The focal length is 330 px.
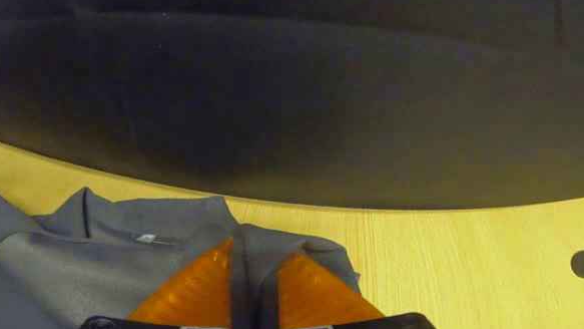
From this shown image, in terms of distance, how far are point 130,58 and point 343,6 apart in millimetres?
151

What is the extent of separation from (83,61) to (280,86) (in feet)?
0.517

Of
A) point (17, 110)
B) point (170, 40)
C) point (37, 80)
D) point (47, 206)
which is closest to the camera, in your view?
point (170, 40)

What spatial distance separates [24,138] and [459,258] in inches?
22.46

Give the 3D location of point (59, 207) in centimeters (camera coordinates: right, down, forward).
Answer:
(-28.5, 7.8, 32.5)

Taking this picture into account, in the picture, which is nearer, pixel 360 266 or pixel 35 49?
pixel 35 49

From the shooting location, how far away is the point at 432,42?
0.167 meters

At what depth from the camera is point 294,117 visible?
0.235m

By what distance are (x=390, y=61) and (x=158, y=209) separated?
0.934ft

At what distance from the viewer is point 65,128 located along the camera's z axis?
289 mm

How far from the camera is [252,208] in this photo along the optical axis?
1.182ft

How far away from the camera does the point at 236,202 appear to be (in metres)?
0.364

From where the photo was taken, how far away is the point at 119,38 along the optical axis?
17.9 centimetres

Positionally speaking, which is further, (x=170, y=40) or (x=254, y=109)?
(x=254, y=109)

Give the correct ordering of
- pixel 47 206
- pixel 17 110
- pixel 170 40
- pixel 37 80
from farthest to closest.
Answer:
pixel 47 206
pixel 17 110
pixel 37 80
pixel 170 40

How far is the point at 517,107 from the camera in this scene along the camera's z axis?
0.205 metres

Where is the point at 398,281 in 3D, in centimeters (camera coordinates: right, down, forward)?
(10.6, 13.5, 28.8)

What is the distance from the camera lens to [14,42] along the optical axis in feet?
0.595

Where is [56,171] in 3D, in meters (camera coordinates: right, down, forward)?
(-0.329, 0.029, 0.369)

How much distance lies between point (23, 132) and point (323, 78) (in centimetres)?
39.6

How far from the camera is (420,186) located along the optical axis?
12.17 inches

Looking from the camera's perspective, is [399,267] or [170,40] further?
[399,267]

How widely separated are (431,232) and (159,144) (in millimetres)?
310
